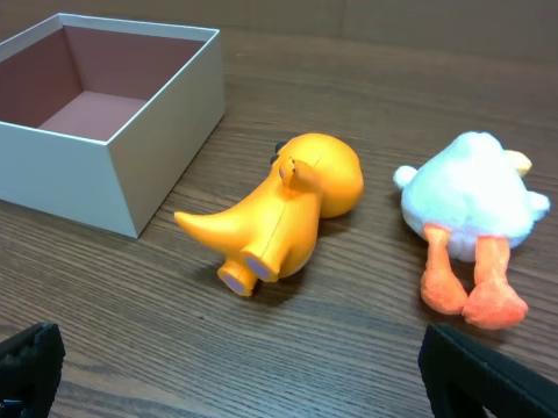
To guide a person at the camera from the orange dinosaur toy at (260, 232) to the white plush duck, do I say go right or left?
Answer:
right
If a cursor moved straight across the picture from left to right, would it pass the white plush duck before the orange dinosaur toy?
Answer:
no
